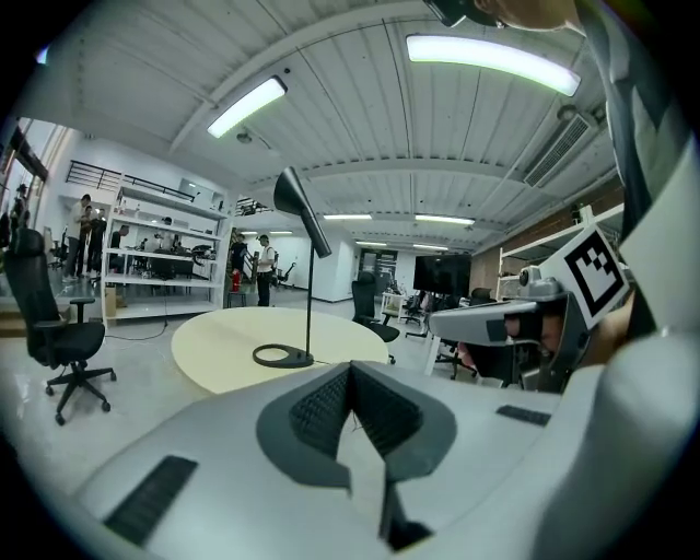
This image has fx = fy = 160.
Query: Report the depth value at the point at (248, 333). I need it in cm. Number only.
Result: 71.1
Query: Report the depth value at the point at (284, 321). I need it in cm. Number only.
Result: 100.8
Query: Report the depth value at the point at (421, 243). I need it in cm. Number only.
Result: 487.7
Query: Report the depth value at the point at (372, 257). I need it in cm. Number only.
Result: 539.5
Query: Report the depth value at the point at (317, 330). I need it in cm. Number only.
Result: 93.4
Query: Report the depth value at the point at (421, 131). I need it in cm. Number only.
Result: 156.0
